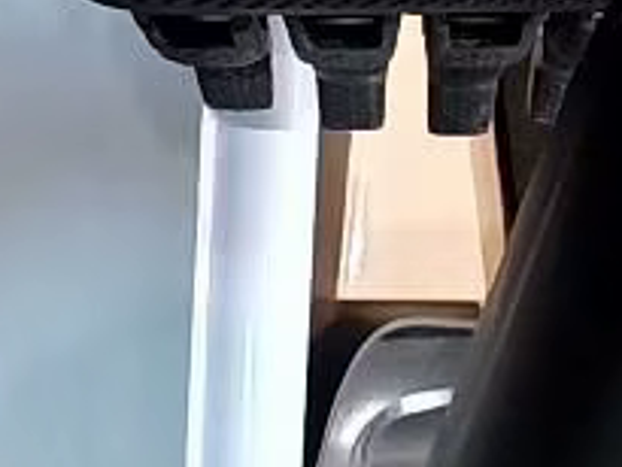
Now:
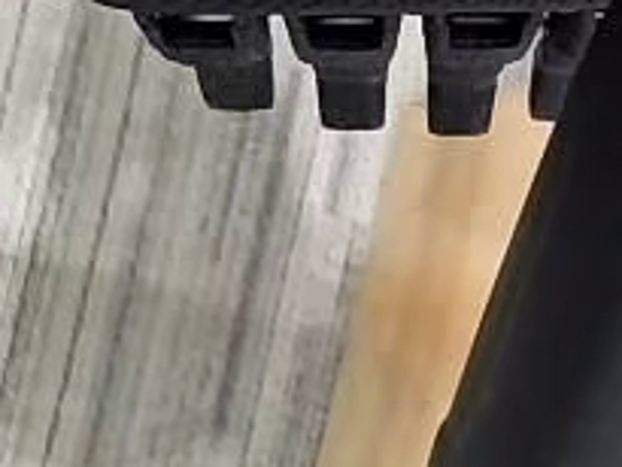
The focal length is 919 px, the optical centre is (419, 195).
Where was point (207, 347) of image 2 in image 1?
out of view
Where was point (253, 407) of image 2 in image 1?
out of view
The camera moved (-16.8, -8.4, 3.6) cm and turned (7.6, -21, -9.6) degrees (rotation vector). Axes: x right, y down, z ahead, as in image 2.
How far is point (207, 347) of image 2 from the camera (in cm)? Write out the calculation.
In image 1: out of view, so can't triangulate
Depth by eye ≈ 53.1 cm
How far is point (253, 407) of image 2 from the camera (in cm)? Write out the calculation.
In image 1: out of view, so can't triangulate
Depth by eye ≈ 54.5 cm
